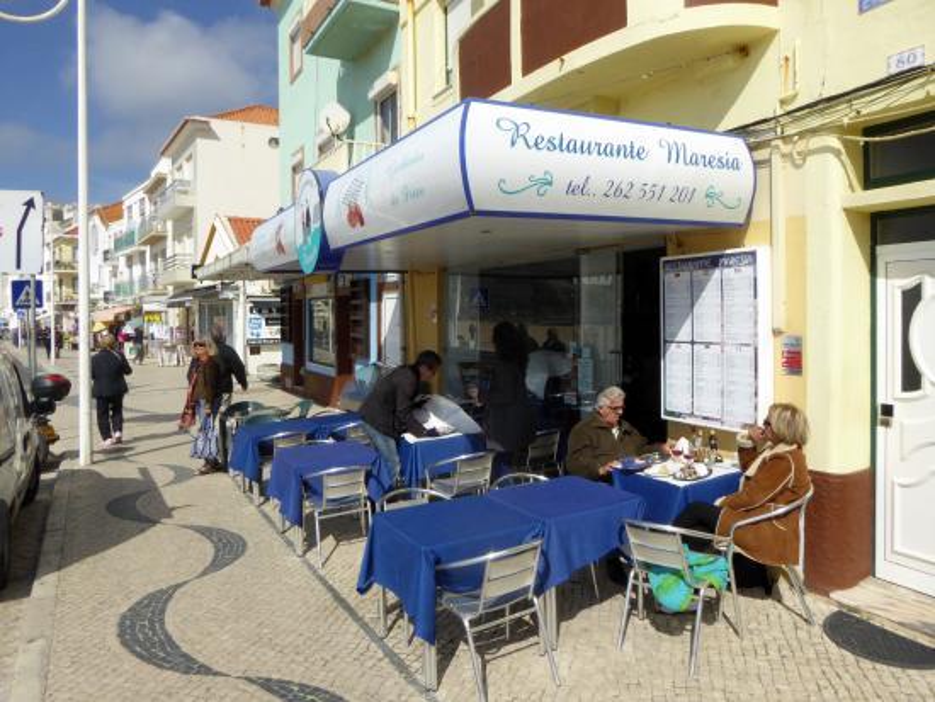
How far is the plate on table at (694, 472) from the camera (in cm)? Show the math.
Edge pixels: (673, 473), (711, 471)
True span ~ 26.3 cm
Span in the image = sqrt((711 - 673)**2 + (473 - 471)**2) = 38 px
Focal length ~ 690 px
Depth = focal length * true span / span in the image = 690 * 26.3 / 38 = 477.6 cm
